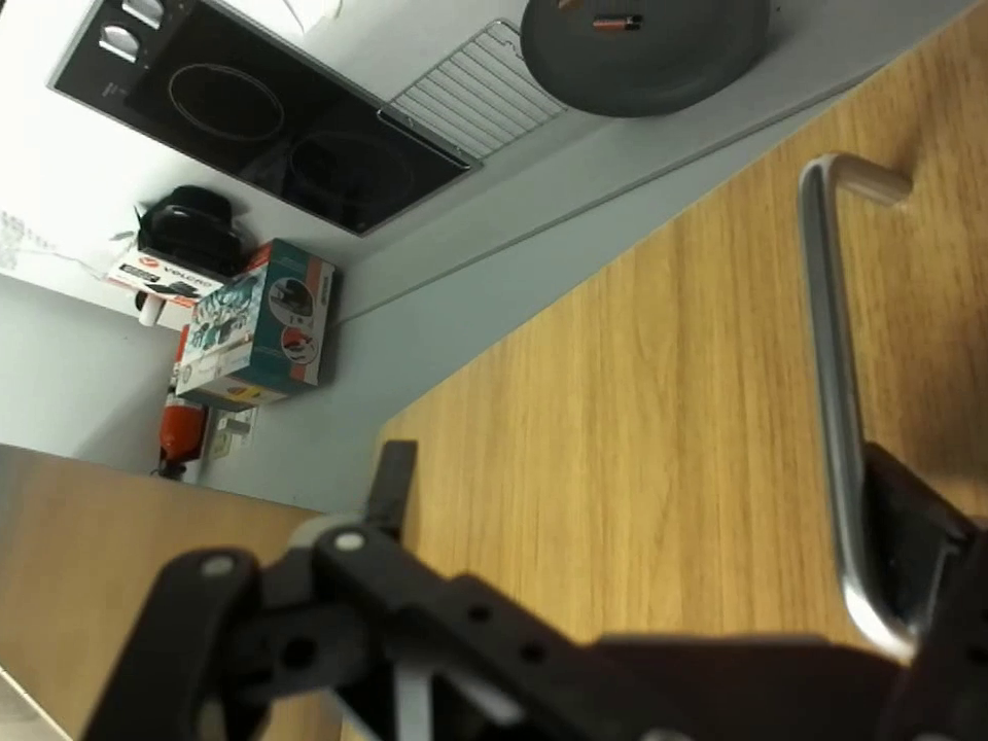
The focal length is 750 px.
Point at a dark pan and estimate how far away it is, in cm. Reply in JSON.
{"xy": [642, 53], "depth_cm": 84.1}
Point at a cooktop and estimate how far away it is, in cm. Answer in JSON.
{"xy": [262, 114], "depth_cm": 100.1}
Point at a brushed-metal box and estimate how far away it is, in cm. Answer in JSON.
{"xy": [117, 556], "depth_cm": 42.0}
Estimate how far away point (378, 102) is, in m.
0.967
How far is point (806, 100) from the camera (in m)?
0.785
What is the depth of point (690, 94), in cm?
86.8
